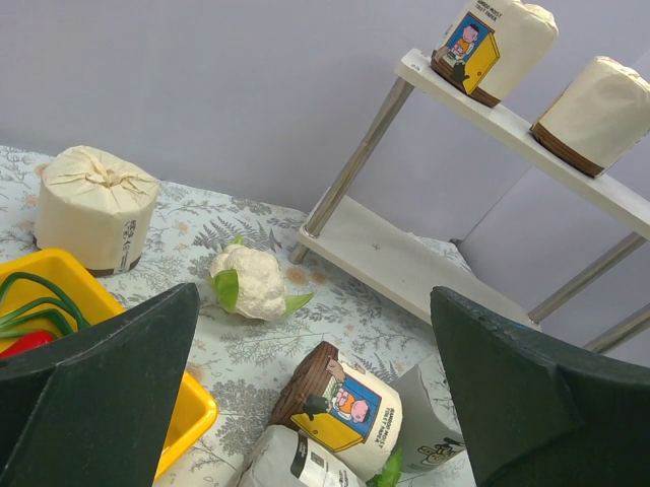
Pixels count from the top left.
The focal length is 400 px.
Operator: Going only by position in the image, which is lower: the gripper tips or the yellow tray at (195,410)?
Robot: The yellow tray at (195,410)
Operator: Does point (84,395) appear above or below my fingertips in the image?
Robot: Below
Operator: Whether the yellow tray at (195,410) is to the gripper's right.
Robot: No
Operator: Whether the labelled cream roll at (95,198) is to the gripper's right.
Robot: No
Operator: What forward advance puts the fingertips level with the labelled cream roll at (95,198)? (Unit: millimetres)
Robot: Around 222 mm
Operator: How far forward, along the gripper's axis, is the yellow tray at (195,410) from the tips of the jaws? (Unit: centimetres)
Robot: Around 3.7 cm
